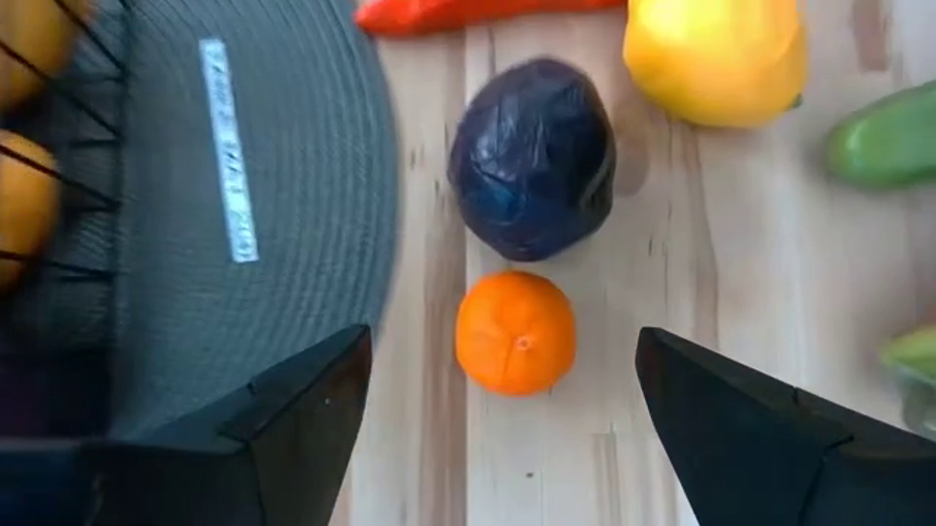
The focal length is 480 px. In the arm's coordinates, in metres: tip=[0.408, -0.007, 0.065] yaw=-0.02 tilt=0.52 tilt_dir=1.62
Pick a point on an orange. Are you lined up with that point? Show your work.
Orange: at (514, 332)
Spot straight below the gripper: (508, 348)
Gap right in the image ~ 0.002 m
Gap up in the image ~ 0.006 m
Image right, in the arm's axes = (cos(yaw), sin(yaw)) = (cos(-0.02), sin(-0.02)) = (1.000, -0.020)
Image up, in the arm's axes = (-sin(yaw), cos(yaw)) = (0.020, 1.000)
Move = gap right * image right + gap up * image up = 0.002 * (1.000, -0.020) + 0.006 * (0.020, 1.000) = (0.002, 0.006) m
Goal = tip + move = (0.408, -0.007) + (0.002, 0.006) = (0.410, -0.001) m
Length of the move = sqrt(0.002**2 + 0.006**2) = 0.006 m
Lined up (within 0.02 m)? 0.006 < 0.02, so yes
